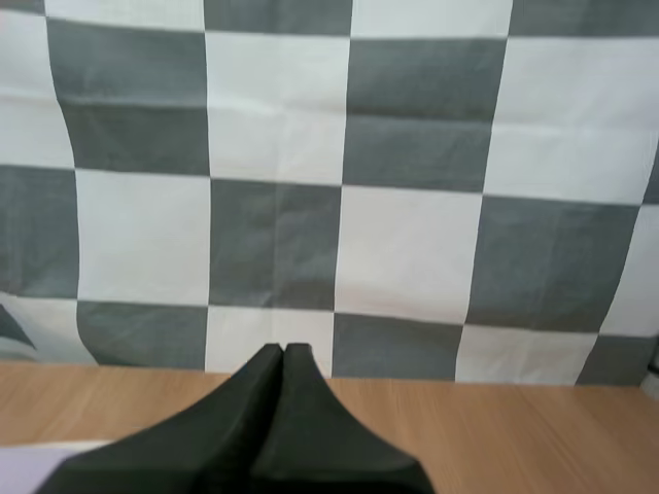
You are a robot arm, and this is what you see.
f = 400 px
range to the spot at <387, 373> (millimetres):
496
camera-to-spot at <620, 333> distance (millimetres):
468
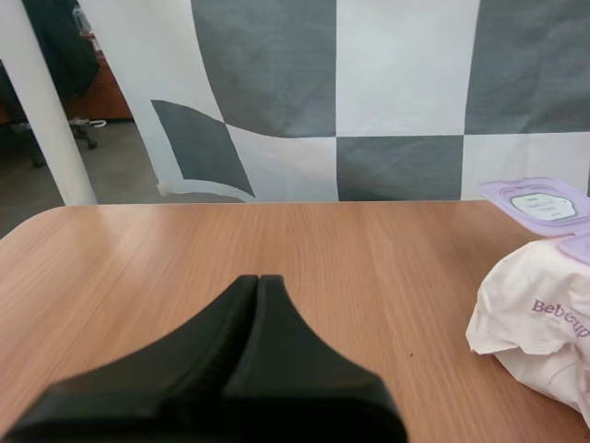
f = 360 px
range to the spot at <350, 156> (millimetres):
440
camera-to-spot at <36, 385> distance (millimetres):
247
